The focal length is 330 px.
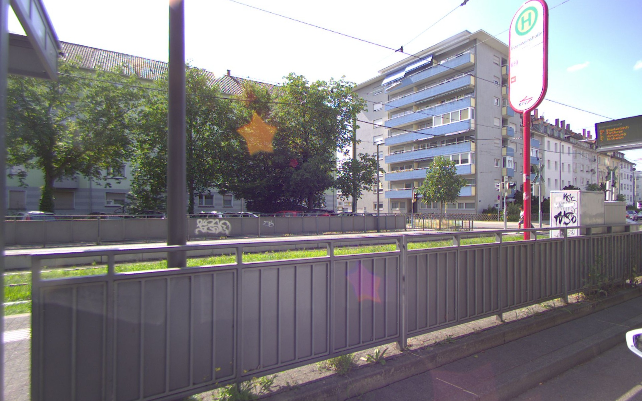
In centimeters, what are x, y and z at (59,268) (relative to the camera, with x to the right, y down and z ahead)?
(-603, 143, 751)

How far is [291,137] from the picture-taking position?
3057 cm

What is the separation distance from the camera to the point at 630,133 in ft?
27.7

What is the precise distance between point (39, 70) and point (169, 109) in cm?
167

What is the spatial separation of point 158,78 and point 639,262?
7.44m

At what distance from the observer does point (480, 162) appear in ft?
141

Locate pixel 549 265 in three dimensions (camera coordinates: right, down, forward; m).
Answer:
(2.84, 0.75, 4.13)

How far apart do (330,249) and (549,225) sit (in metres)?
6.67

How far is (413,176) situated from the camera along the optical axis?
49.7 meters

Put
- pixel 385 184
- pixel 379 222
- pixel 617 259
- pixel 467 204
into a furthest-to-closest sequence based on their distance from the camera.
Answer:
pixel 385 184
pixel 467 204
pixel 379 222
pixel 617 259

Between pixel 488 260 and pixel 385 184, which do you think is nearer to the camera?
pixel 488 260

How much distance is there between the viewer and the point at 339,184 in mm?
26067

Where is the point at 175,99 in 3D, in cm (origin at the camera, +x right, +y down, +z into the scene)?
(-93, -62, 206)

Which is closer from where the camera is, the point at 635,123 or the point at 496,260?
the point at 496,260

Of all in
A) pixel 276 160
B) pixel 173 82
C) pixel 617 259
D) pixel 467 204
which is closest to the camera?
pixel 173 82

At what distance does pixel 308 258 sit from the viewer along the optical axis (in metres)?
8.99

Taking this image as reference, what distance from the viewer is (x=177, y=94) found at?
2.14 metres

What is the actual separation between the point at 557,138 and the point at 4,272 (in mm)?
74830

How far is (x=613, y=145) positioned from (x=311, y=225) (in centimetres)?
1090

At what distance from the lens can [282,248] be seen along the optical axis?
11192 mm

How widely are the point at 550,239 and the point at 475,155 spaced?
4191 centimetres

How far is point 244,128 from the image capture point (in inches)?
997

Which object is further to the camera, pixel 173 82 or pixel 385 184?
pixel 385 184
